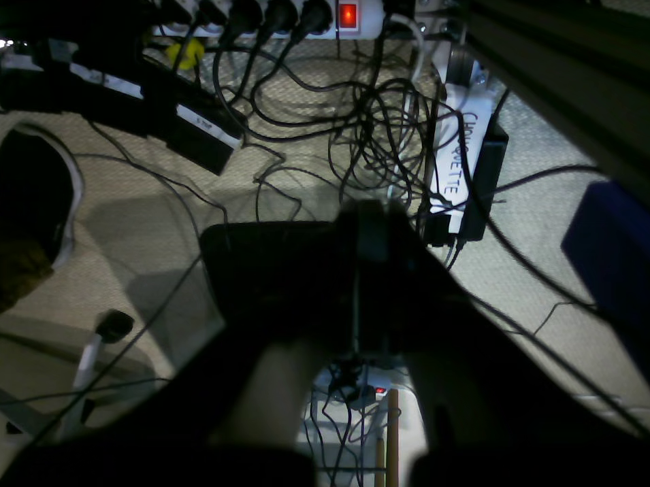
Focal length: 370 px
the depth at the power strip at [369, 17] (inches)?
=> About 16.7 inches from the camera.
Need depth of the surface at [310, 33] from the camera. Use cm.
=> Approximately 43.0 centimeters.
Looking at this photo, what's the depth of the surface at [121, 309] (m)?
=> 0.998 meters from the camera.
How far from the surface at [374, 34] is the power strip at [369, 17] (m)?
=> Estimated: 0.020 meters.
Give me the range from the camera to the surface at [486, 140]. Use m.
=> It's roughly 0.543 meters from the lens.
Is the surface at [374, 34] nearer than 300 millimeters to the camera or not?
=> No.
